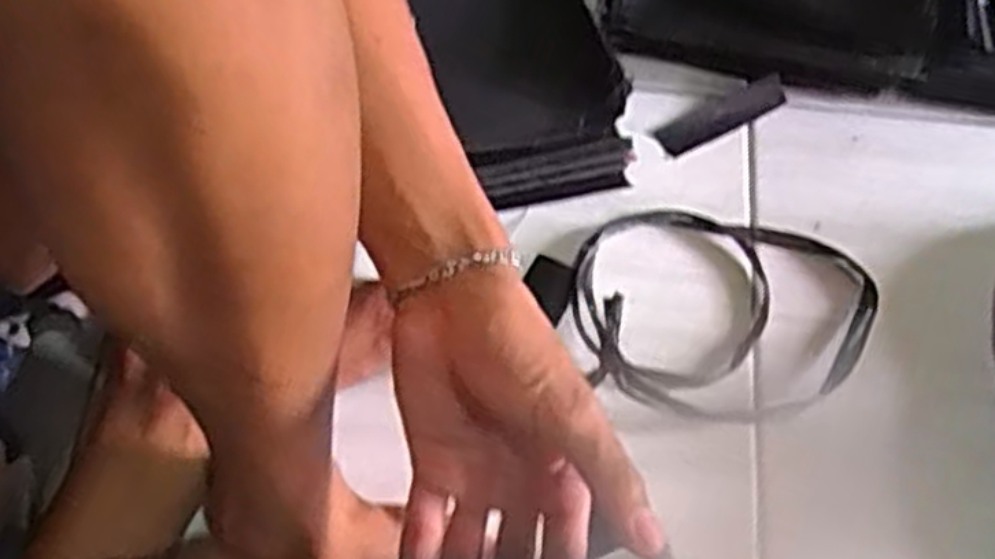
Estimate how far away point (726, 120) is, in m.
0.695
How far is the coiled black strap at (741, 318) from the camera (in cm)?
62.5
